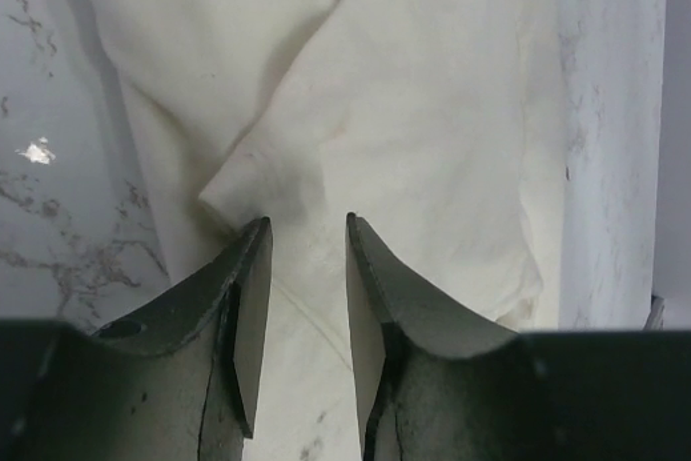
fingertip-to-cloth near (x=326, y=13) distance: 67 mm.
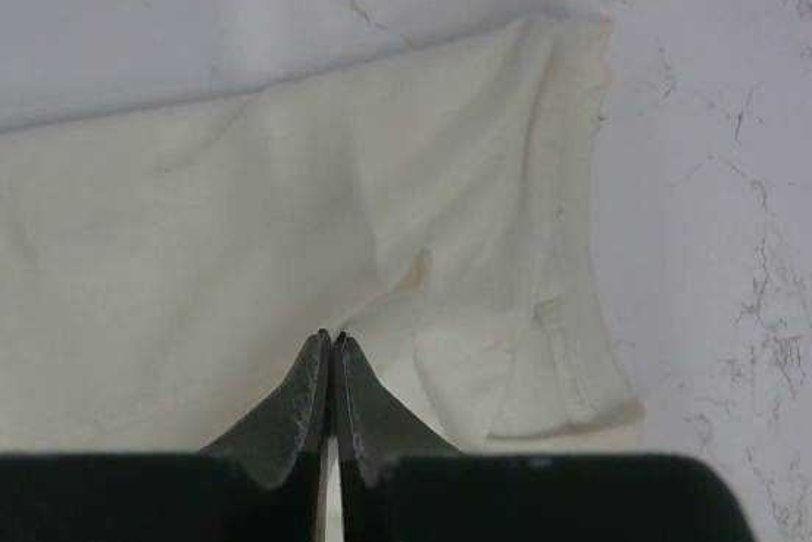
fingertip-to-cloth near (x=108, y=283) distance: 93 mm.
